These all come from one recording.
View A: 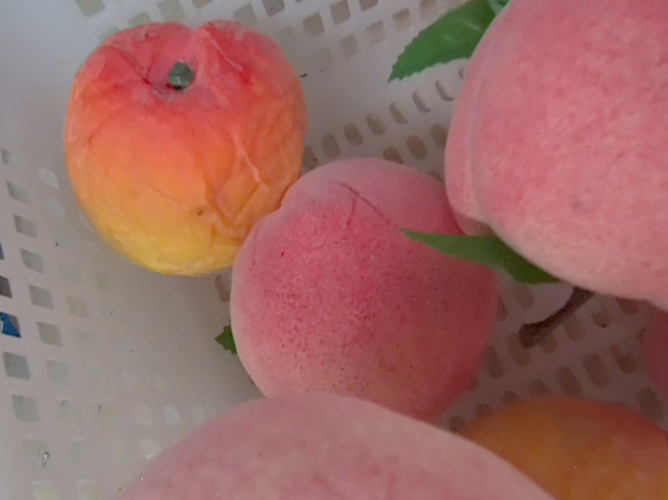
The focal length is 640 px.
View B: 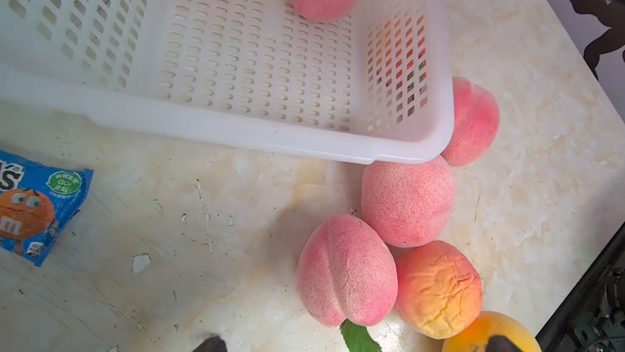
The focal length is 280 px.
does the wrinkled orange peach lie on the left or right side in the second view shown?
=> right
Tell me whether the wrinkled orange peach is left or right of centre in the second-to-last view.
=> left
